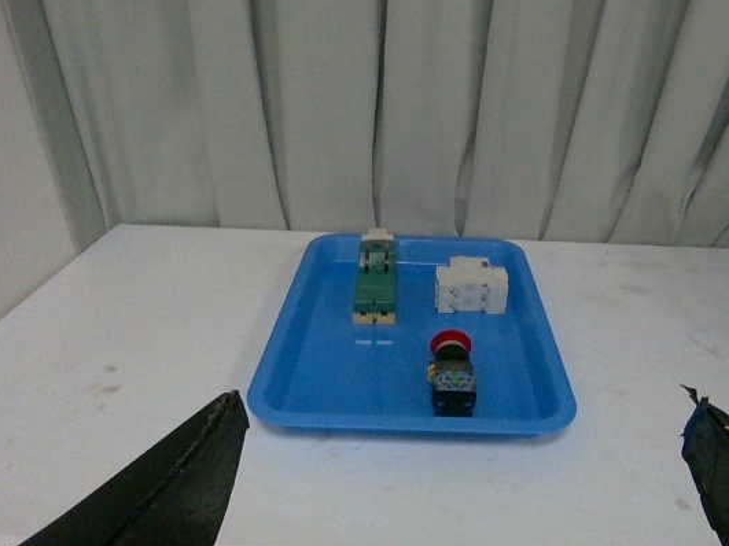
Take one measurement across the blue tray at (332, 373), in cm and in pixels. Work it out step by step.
True size ≈ 25.9 cm
Edges: (273, 329), (554, 339)
Apparent size = √((554 − 273)² + (339 − 329)²) = 281 px
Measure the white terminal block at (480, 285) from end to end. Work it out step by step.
True size ≈ 7.5 cm
Edges: (435, 285), (507, 285)
Apparent size = 507 − 435 = 72 px
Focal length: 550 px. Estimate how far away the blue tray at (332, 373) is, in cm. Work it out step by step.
Distance from the camera = focal length × true size ÷ apparent size = 550 × 25.9 ÷ 281 = 50.7 cm
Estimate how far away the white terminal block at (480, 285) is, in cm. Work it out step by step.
Distance from the camera = focal length × true size ÷ apparent size = 550 × 7.5 ÷ 72 = 57.3 cm
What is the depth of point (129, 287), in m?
0.626
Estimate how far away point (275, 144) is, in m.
0.692
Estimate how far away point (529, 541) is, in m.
0.362
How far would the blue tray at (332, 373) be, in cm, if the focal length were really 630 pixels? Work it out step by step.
Distance from the camera = focal length × true size ÷ apparent size = 630 × 25.9 ÷ 281 = 58.1 cm
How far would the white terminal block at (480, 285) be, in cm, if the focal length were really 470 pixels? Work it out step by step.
Distance from the camera = focal length × true size ÷ apparent size = 470 × 7.5 ÷ 72 = 49.0 cm
